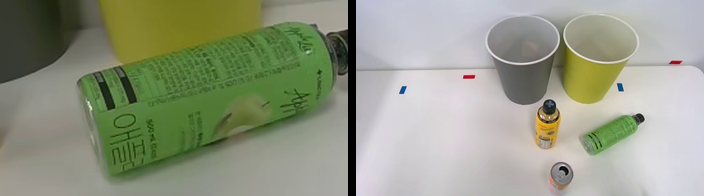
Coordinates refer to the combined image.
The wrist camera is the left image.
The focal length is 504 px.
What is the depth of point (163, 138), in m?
0.30
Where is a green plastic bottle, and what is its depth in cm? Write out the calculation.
Location: (223, 98)
Edge pixels: (217, 41), (242, 132)
Apparent size = √((242 − 217)² + (132 − 41)²) = 94 px
True size ≈ 6.1 cm
Depth = focal length × true size ÷ apparent size = 504 × 6.1 ÷ 94 = 32.7 cm
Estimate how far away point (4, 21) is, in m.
0.48
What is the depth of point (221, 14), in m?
0.47
